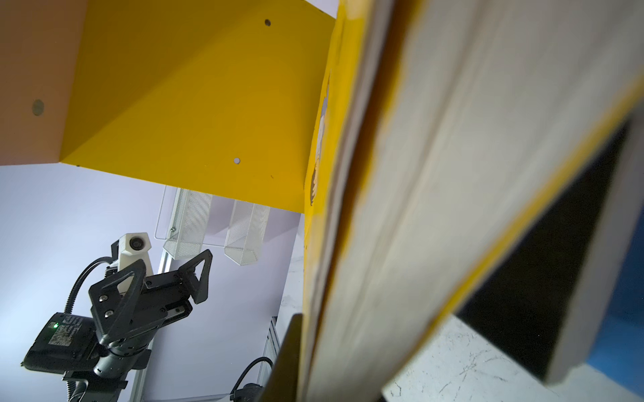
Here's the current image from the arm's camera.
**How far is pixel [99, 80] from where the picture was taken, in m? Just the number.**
0.182

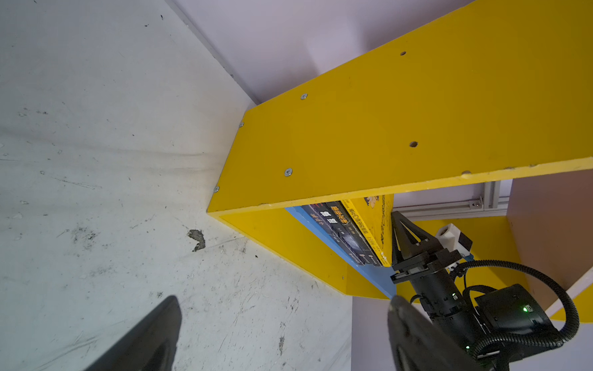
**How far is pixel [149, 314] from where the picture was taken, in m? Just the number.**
0.078

